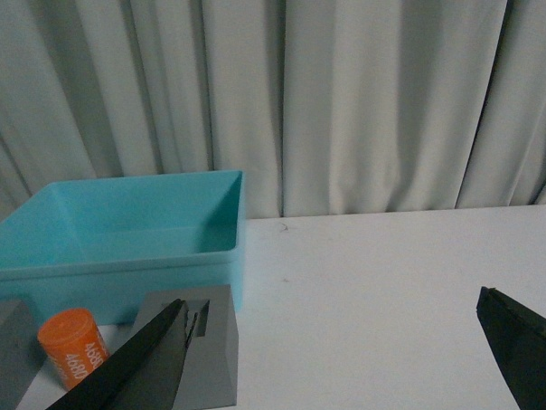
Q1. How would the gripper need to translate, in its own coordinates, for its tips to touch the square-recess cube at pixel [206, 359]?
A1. 8.0 cm left, 18.8 cm down and 13.2 cm forward

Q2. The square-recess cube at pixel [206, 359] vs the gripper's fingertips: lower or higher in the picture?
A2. lower

